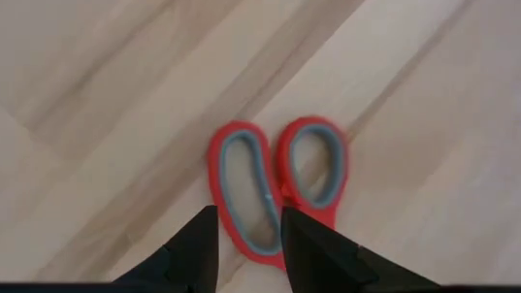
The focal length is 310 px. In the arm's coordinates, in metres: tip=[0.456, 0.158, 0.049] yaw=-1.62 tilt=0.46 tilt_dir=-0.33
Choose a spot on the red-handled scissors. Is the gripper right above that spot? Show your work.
Red-handled scissors: pixel (275, 182)
Going straight down, the gripper lands at: (227, 209)
Error right in the picture ≈ 0.023 m
Error up in the picture ≈ 0.012 m
Picture right, in the arm's axes = (cos(yaw), sin(yaw)) = (cos(-1.62), sin(-1.62)) = (-0.049, -0.999)
Picture up, in the arm's axes = (-sin(yaw), cos(yaw)) = (0.999, -0.049)
Move = error right · picture right + error up · picture up = 0.023 · (-0.049, -0.999) + 0.012 · (0.999, -0.049) = (0.011, -0.024) m
Goal = tip + move = (0.456, 0.158) + (0.011, -0.024) = (0.467, 0.134) m
Length of the move = √(0.011² + (-0.024)²) = 0.026 m
Lined up (within 0.02 m)? 0.026 ≥ 0.02, so no
